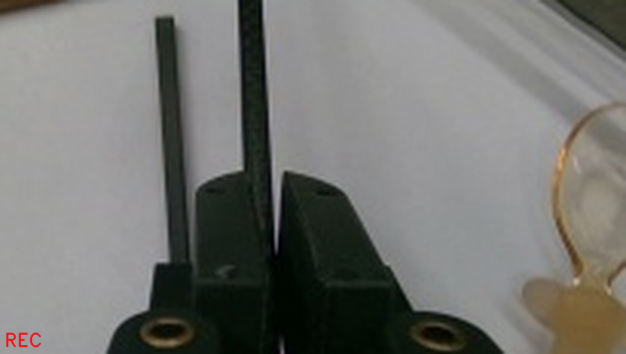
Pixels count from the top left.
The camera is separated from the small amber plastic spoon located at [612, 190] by 187 millimetres.
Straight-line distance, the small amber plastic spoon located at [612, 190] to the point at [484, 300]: 49 millimetres.
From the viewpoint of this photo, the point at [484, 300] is 167 millimetres away.
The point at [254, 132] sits 112 millimetres from the camera.
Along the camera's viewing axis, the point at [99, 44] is 199 millimetres out.
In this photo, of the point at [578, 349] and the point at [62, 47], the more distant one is the point at [62, 47].
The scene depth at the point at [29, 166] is 174 millimetres.
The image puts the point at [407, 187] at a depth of 181 millimetres.
